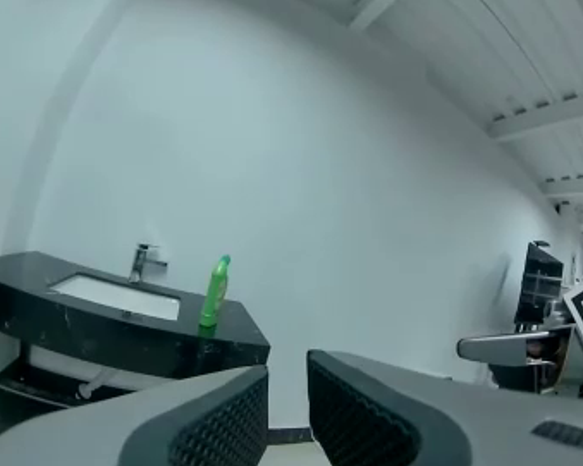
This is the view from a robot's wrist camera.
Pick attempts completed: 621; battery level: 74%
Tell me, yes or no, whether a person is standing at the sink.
No, nobody is there.
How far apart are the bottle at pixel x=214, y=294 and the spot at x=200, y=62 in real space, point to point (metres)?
1.110
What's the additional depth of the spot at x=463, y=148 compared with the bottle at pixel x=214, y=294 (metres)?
1.105
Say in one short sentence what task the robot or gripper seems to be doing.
The gripper seems to be approaching a sink counter, perhaps to pick up the green bottle.
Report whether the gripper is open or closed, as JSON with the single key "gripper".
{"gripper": "open"}
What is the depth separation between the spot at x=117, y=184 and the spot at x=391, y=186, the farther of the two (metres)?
0.559
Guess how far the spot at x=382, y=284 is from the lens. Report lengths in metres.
1.543
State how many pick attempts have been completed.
621 pick attempts
